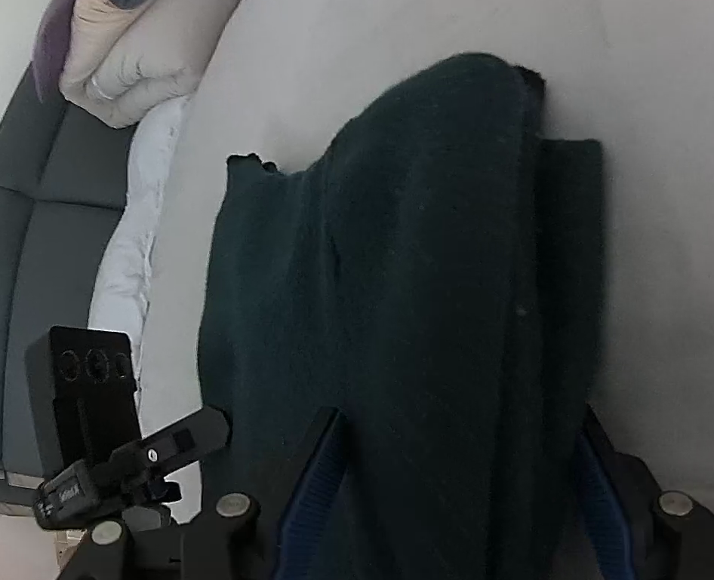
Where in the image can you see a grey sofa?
[22,240]

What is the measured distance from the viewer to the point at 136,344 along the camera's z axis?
960 mm

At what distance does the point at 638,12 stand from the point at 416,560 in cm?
15.2

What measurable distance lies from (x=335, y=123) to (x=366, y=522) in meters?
0.214

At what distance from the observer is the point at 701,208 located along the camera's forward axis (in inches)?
2.94

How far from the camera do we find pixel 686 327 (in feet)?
0.242

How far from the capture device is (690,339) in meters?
0.073

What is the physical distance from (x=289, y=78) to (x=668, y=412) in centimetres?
36.9

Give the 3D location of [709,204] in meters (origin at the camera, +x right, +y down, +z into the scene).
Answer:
(0.070, -0.018, 0.073)

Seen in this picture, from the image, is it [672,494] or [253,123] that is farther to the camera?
[253,123]

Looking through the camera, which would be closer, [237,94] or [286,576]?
[286,576]

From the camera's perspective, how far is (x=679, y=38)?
82 mm

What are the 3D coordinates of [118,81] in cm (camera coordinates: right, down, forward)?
(-68.1, -55.2, 105.8)

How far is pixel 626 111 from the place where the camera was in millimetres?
95

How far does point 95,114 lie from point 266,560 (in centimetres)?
164.2

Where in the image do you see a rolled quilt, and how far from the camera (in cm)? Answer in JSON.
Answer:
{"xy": [164, 5], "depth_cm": 90.4}

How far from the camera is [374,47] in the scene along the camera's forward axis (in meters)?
0.237

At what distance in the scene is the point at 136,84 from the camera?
1.082m

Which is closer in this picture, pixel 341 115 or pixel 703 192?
pixel 703 192
